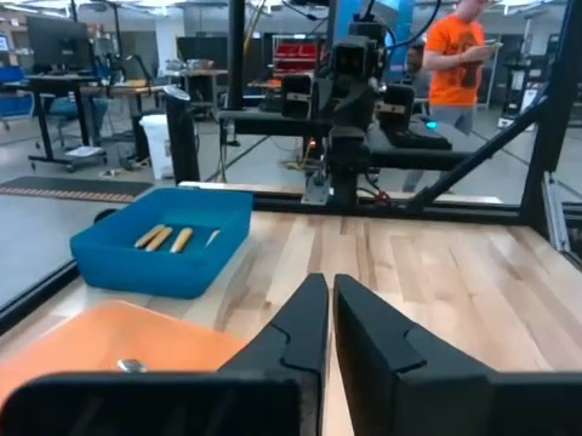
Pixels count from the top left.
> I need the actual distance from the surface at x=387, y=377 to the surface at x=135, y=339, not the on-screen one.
They're about 0.369 meters apart.
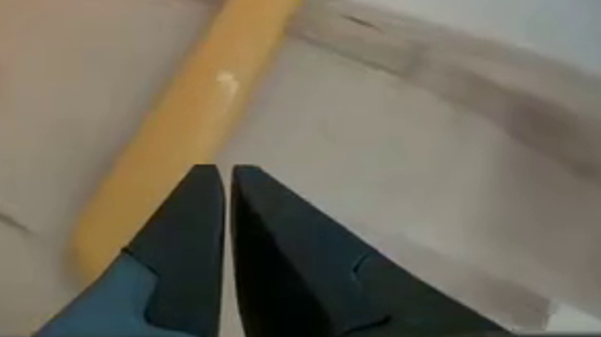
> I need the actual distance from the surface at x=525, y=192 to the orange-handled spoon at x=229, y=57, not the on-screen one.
They're about 0.079 meters apart.
